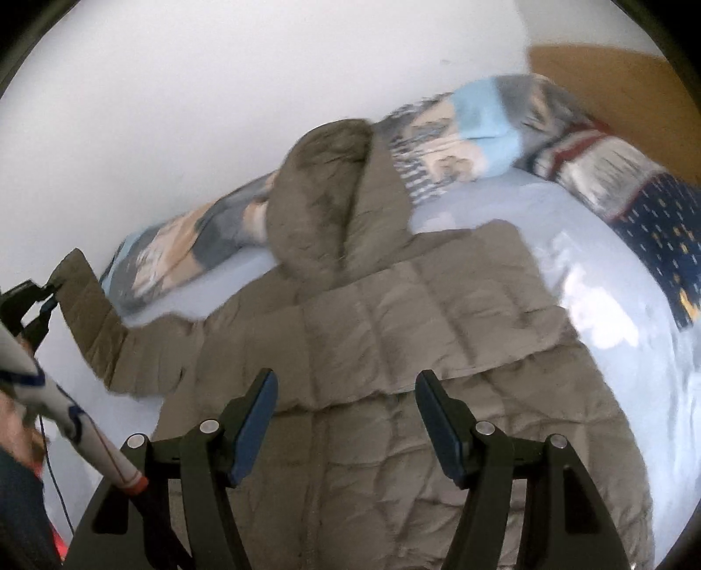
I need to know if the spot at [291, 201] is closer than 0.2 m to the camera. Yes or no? No.
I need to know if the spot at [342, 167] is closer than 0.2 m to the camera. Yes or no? No.
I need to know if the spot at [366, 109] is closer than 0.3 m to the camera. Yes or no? No.
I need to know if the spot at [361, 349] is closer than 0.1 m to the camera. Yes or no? No.
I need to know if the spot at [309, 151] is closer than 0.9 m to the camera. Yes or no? Yes.
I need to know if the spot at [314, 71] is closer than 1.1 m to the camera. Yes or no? Yes.
